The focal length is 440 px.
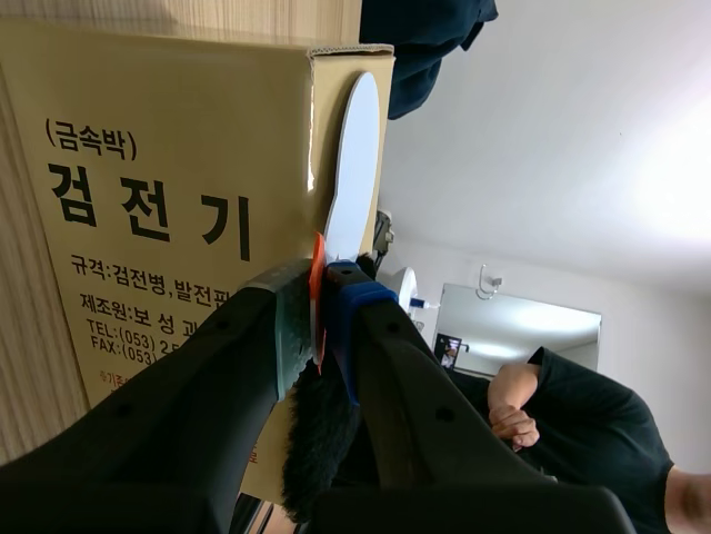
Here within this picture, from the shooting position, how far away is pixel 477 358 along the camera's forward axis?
3220 millimetres

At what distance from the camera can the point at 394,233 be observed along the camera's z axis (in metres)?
2.632

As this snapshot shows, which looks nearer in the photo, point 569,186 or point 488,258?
point 569,186

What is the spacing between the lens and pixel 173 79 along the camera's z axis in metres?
0.115

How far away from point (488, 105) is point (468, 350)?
86.24 inches

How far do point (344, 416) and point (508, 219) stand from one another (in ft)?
6.821

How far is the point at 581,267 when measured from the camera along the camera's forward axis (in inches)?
92.64

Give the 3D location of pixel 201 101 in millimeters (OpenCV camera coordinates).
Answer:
(-43, -43, 115)

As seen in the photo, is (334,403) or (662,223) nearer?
(334,403)

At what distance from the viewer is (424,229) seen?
97.40 inches

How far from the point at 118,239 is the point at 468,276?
2.535 m

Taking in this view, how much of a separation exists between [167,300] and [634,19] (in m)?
1.308

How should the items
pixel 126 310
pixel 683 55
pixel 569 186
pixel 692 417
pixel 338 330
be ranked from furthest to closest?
pixel 692 417, pixel 569 186, pixel 683 55, pixel 126 310, pixel 338 330

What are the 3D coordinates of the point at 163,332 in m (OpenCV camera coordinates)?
(-0.073, 0.025, 0.159)

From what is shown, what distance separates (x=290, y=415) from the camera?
15.6 centimetres

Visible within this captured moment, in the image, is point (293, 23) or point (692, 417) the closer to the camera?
point (293, 23)

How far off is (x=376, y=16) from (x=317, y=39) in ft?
0.668

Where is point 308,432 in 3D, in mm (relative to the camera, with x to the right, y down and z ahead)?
(-19, 60, 155)

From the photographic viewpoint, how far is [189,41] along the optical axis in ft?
0.369

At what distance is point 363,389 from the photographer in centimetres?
9.6

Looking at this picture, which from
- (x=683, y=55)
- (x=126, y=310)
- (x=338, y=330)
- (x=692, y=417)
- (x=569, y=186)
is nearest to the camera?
(x=338, y=330)

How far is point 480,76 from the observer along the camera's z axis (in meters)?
1.343

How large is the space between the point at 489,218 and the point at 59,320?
213.2cm
